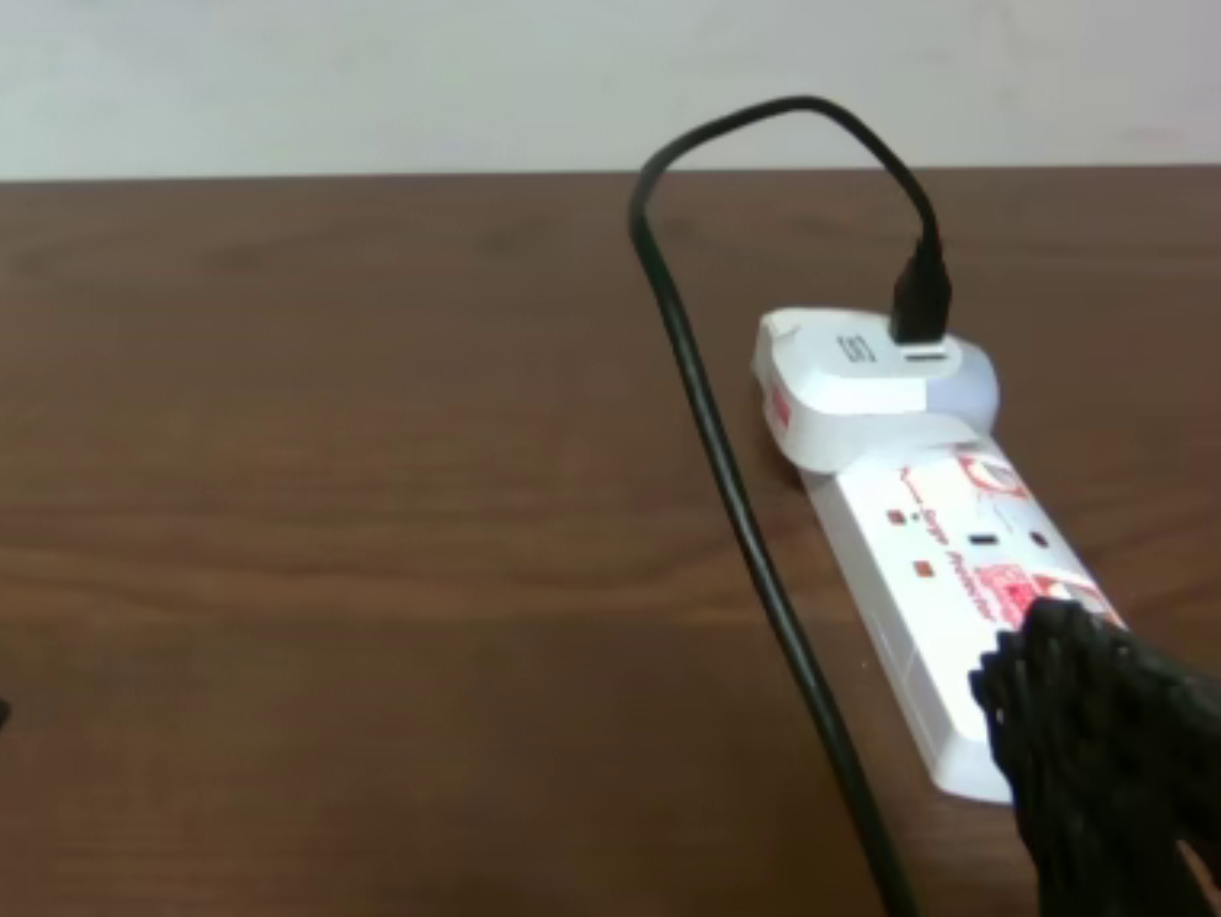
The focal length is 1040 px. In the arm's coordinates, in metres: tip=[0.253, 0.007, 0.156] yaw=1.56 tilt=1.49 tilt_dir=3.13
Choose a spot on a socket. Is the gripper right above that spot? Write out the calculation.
Socket: pixel (934, 549)
Spot straight below the gripper: below the image
Gap right in the image ≈ 0.133 m
Gap up in the image ≈ 0.170 m
Image right, in the arm's axes = (cos(yaw), sin(yaw)) = (cos(1.56), sin(1.56)) = (0.011, 1.000)
Image up, in the arm's axes = (-sin(yaw), cos(yaw)) = (-1.000, 0.011)
Move = gap right · image right + gap up · image up = 0.133 · (0.011, 1.000) + 0.170 · (-1.000, 0.011) = (-0.169, 0.135) m
Goal = tip + move = (0.253, 0.007) + (-0.169, 0.135) = (0.084, 0.142) m
Distance to move = √((-0.169)² + 0.135²) = 0.216 m
Lined up (within 0.02 m)? 0.216 ≥ 0.02, so no
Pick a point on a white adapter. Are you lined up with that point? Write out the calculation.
White adapter: pixel (870, 373)
Spot straight below the gripper: below the image
Gap right in the image ≈ 0.126 m
Gap up in the image ≈ 0.217 m
Image right, in the arm's axes = (cos(yaw), sin(yaw)) = (cos(1.56), sin(1.56)) = (0.011, 1.000)
Image up, in the arm's axes = (-sin(yaw), cos(yaw)) = (-1.000, 0.011)
Move = gap right · image right + gap up · image up = 0.126 · (0.011, 1.000) + 0.217 · (-1.000, 0.011) = (-0.216, 0.128) m
Goal = tip + move = (0.253, 0.007) + (-0.216, 0.128) = (0.037, 0.135) m
Distance to move = √((-0.216)² + 0.128²) = 0.251 m
Lined up (within 0.02 m)? 0.251 ≥ 0.02, so no
